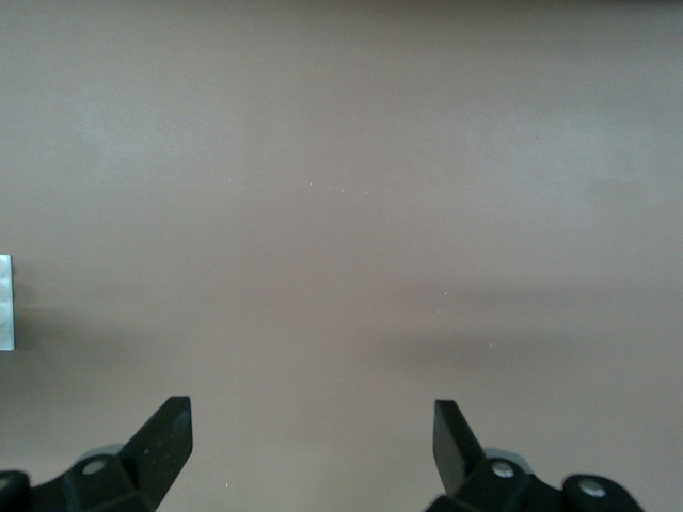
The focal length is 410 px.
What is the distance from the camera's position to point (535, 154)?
1.795 feet

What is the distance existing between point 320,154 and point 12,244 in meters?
0.41

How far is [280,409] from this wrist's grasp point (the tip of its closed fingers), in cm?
44.9

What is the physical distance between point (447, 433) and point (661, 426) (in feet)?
2.26

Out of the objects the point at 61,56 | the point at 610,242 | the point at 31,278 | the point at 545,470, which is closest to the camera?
the point at 61,56

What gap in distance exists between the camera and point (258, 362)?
0.57 metres

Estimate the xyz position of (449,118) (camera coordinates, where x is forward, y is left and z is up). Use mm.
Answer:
(534, -137, 180)

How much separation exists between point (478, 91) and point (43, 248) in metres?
0.60

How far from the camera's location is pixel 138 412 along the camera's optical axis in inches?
22.36

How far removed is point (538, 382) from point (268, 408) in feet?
1.27

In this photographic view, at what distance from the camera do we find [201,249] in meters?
0.54

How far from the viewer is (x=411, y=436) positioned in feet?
1.95

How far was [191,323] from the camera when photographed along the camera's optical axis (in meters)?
0.55

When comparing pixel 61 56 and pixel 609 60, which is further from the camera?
pixel 609 60

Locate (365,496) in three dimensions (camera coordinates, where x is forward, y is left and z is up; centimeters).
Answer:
(60.4, -3.1, -35.2)

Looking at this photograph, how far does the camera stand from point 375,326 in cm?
56.9

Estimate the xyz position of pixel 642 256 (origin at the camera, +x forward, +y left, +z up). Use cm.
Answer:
(57.6, -42.1, 0.2)

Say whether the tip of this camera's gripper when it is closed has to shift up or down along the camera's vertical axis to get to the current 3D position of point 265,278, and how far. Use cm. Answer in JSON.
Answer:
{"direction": "up", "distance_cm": 3.1}

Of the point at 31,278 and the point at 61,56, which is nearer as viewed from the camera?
the point at 61,56

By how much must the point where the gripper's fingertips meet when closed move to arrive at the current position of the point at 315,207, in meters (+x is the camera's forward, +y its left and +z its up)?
(0.377, 0.027, 0.125)

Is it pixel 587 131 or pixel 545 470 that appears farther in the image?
pixel 545 470

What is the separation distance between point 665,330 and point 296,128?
1.956 feet

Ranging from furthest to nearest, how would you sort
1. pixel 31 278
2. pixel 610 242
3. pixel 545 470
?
pixel 545 470
pixel 610 242
pixel 31 278

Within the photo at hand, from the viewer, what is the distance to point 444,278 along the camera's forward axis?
0.56 metres

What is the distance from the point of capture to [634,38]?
53.3 cm

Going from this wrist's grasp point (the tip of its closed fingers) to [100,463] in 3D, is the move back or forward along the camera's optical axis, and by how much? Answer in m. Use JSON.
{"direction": "back", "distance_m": 0.054}

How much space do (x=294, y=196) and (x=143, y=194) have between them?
0.19m
